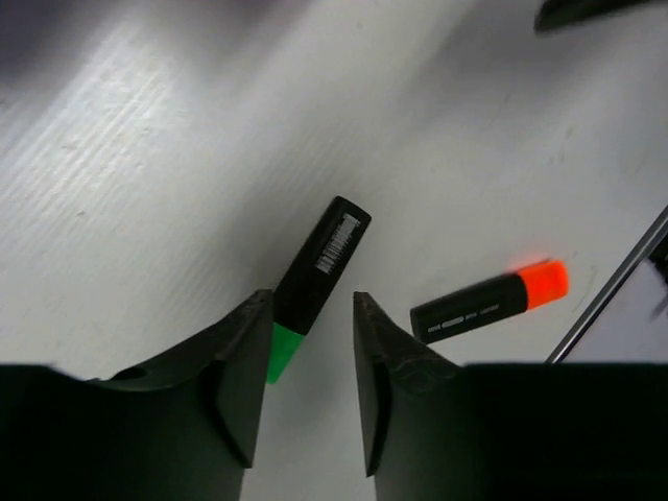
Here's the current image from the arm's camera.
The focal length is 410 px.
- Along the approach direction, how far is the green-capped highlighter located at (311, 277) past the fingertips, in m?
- 0.044m
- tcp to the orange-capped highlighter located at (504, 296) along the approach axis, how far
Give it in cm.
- 5.8cm
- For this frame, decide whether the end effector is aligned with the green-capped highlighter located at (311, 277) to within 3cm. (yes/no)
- no
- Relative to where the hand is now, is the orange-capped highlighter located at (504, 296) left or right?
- right
